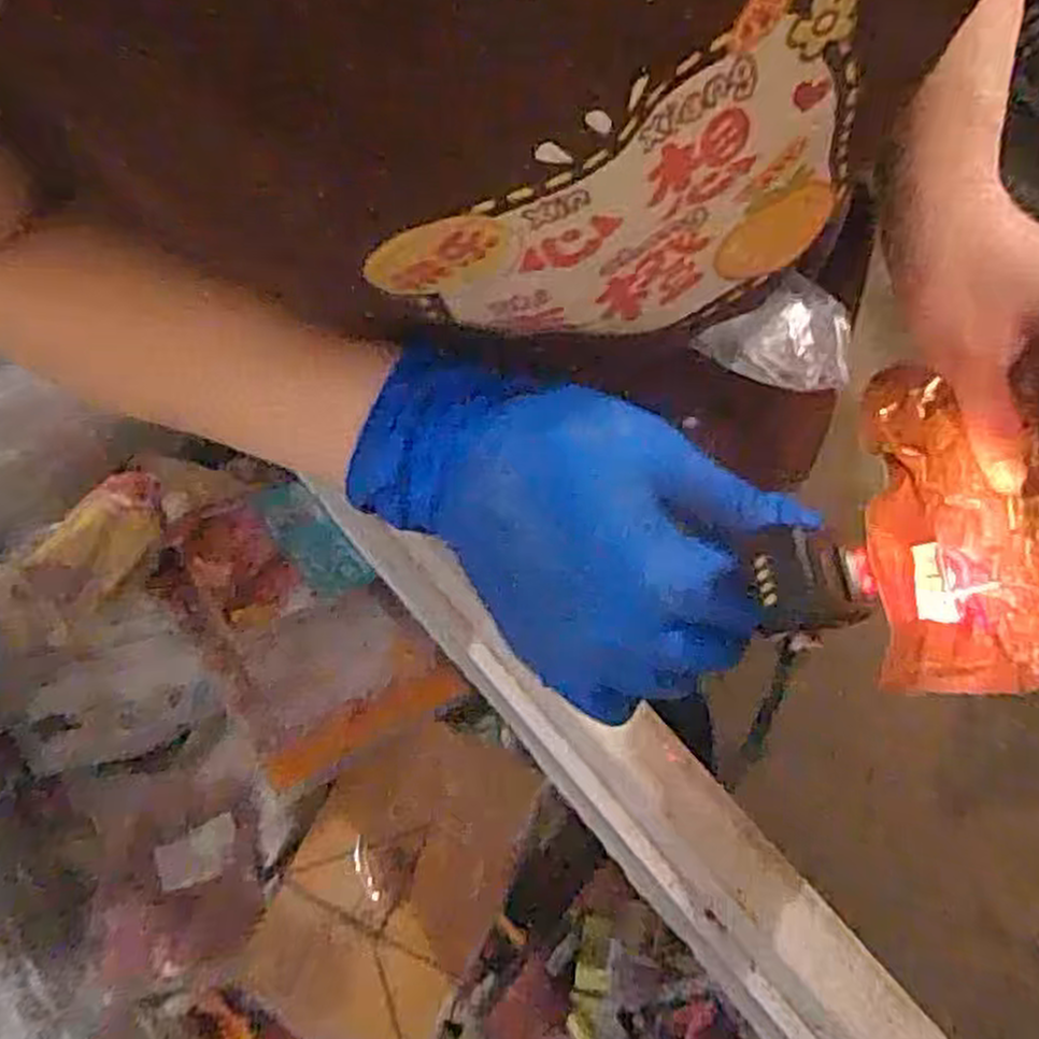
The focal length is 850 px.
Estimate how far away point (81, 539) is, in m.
0.695
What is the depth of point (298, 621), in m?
0.743
